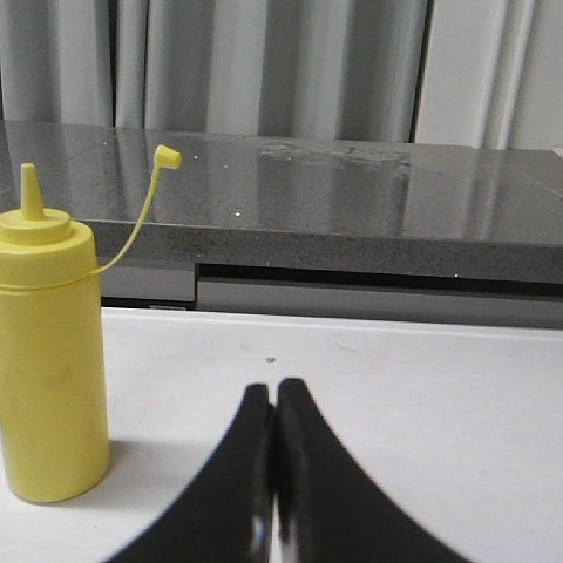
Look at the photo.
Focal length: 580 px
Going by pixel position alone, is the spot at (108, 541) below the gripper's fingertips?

Yes.

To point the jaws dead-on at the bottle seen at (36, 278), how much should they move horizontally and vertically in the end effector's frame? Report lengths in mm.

Aligning the claw with the bottle seen at (36, 278) in the gripper's frame takes 125 millimeters to the left and 39 millimeters down.

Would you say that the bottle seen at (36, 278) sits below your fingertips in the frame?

No.

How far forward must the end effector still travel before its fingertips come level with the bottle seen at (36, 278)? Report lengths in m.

Roughly 0.178 meters ahead of the tips.

